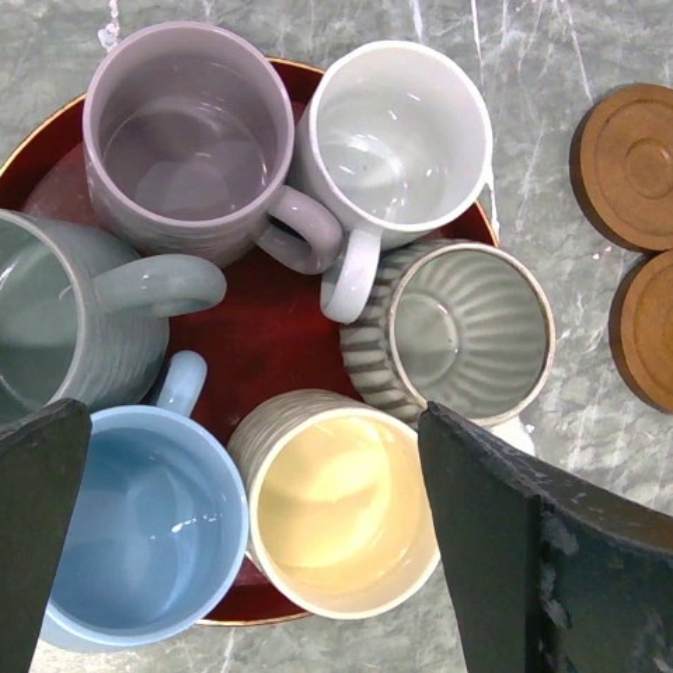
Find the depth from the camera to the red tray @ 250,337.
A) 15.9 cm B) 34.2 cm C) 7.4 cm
B) 34.2 cm
